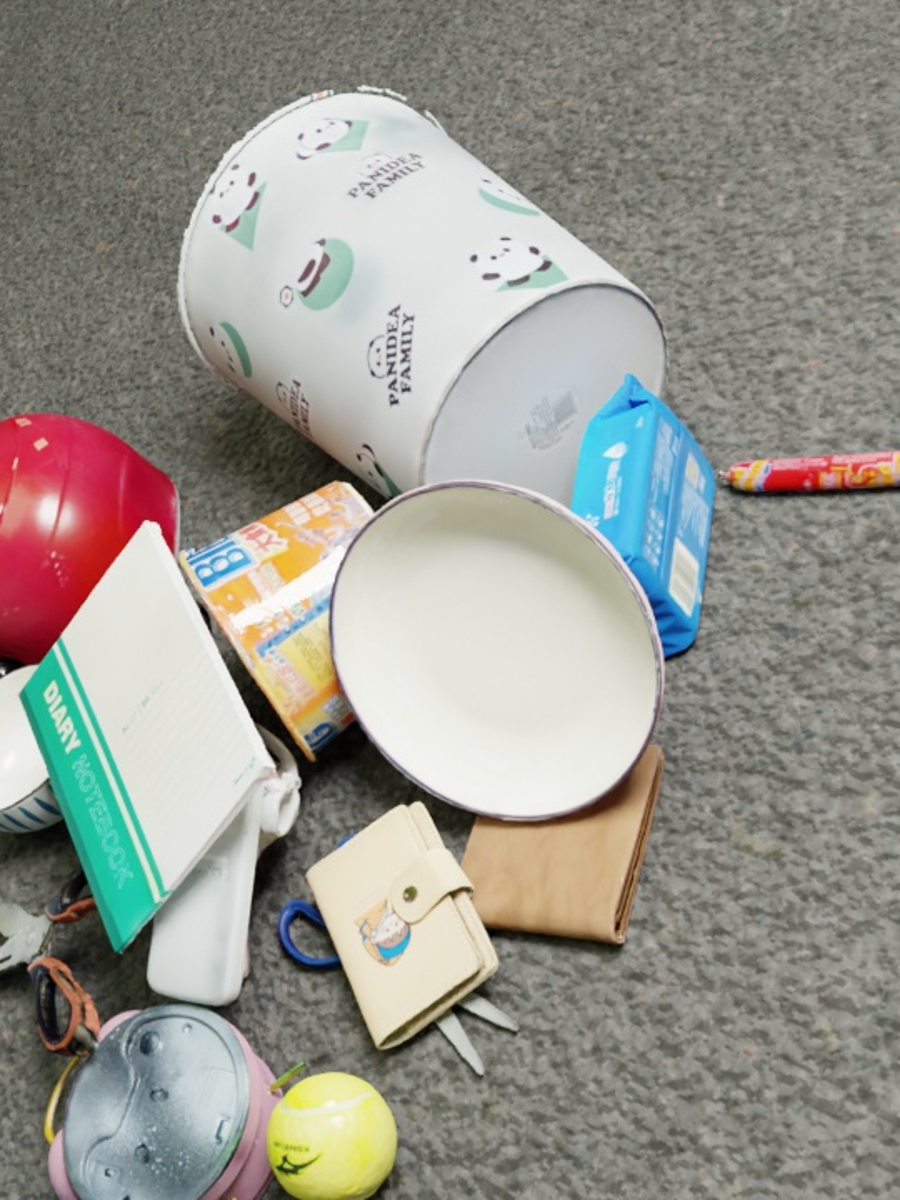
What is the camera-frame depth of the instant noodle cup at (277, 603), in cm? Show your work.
Edges: (208, 544), (314, 761)
Physical size across the view ≈ 14.7 cm
Apparent size = √((314 - 208)² + (761 - 544)²) = 242 px
Focal length ≈ 1530 px
Depth = focal length × physical size / apparent size = 1530 × 14.7 / 242 = 92.9 cm
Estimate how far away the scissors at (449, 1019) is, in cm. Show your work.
Edges: (296, 898), (516, 1033)
Physical size across the view ≈ 14.3 cm
Apparent size = √((516 - 296)² + (1033 - 898)²) = 258 px
Depth = focal length × physical size / apparent size = 1530 × 14.3 / 258 = 84.8 cm
